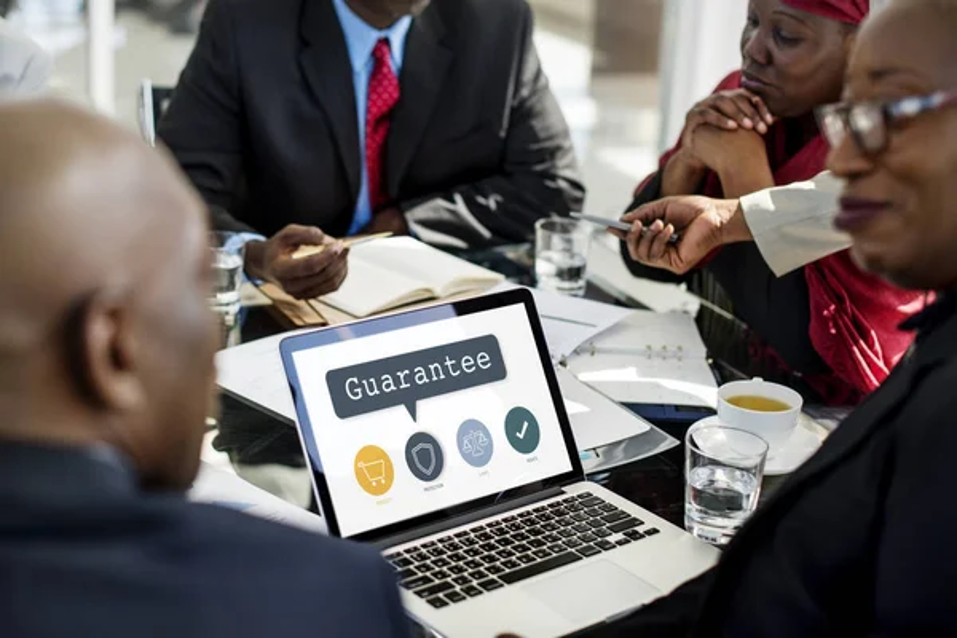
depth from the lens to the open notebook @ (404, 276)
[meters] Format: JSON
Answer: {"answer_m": 2.208}
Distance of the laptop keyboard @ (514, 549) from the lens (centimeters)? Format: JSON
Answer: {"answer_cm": 168.2}
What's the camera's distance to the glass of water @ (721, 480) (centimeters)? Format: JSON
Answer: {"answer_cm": 175.3}
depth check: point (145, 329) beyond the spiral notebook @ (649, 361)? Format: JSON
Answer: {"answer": false}
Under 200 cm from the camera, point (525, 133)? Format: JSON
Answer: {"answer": false}
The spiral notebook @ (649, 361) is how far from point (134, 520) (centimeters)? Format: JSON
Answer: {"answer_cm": 92.5}
